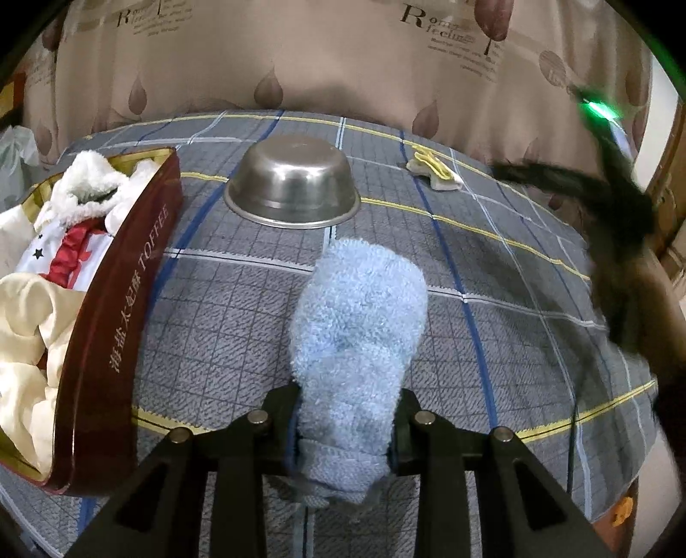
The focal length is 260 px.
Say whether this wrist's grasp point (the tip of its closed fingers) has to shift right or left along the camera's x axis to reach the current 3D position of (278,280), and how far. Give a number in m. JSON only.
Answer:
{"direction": "left", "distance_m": 0.035}

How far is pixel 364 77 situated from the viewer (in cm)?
32.1

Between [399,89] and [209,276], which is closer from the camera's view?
[209,276]

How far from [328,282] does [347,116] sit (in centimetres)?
40.9

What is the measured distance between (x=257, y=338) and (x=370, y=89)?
0.433 meters

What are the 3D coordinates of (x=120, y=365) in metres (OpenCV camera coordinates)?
(-0.098, 0.031, 0.086)

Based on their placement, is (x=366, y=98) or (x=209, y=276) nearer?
(x=209, y=276)

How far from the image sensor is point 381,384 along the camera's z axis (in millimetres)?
84

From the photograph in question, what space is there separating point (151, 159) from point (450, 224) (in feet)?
0.942

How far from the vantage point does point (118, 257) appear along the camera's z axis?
0.292 feet

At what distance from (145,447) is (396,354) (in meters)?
0.119

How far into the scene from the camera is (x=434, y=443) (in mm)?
63

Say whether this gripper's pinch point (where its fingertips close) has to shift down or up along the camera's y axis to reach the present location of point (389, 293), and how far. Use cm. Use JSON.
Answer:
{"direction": "up", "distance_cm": 3.6}

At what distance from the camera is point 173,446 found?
0.057m

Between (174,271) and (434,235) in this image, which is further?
(434,235)

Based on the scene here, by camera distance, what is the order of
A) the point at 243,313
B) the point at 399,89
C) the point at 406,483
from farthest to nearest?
the point at 399,89 → the point at 243,313 → the point at 406,483

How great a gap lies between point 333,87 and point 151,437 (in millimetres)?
480

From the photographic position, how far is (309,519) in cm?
7.9

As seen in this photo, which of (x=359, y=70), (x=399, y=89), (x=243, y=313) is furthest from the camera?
(x=399, y=89)

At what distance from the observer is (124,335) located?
9.3cm

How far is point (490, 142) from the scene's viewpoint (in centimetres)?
39.4

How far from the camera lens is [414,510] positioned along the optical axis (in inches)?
3.38

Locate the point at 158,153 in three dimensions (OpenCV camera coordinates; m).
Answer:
(-0.144, -0.115, 0.151)

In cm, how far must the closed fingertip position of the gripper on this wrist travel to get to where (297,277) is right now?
6.1

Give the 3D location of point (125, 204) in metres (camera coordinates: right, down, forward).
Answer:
(-0.134, -0.058, 0.119)

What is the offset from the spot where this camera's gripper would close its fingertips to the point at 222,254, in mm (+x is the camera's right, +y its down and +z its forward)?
(-76, -62, 30)

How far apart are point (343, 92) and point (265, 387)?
444mm
